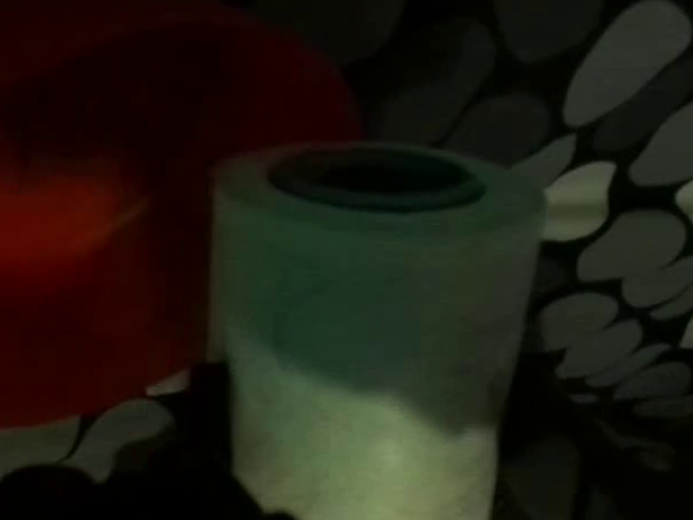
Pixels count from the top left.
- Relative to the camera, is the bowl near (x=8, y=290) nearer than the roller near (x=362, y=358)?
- No
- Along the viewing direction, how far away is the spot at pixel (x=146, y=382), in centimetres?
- Somewhere near 21.5 cm.
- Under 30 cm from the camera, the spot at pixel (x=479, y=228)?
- Yes
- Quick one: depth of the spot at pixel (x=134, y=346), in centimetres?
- About 21.8 cm.
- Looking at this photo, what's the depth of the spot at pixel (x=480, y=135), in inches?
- It's 11.1 in away.
